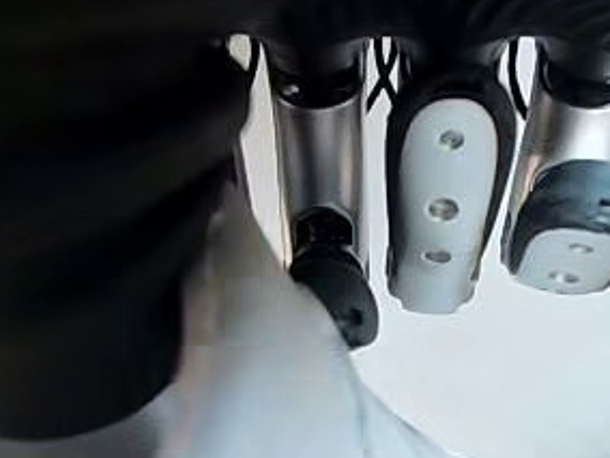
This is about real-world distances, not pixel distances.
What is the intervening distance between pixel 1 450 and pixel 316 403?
3.8 centimetres

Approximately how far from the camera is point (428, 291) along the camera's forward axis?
0.119m

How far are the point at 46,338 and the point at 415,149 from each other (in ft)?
0.182

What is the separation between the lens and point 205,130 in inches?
2.28

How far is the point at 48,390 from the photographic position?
0.233ft

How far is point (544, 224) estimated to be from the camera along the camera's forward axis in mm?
99

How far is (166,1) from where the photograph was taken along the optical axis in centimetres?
4.9

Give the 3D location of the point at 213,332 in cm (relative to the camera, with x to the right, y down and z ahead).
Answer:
(-1.0, 1.1, 7.1)

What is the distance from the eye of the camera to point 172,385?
0.073 m

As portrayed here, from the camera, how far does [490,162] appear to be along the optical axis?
0.097 meters

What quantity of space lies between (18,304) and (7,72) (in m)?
0.024

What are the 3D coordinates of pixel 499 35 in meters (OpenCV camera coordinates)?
(0.024, -0.024, 0.078)

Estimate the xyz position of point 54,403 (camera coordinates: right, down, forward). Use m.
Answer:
(-0.027, 0.019, 0.072)

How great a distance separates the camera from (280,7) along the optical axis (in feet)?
0.202

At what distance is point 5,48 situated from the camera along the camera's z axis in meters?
0.046
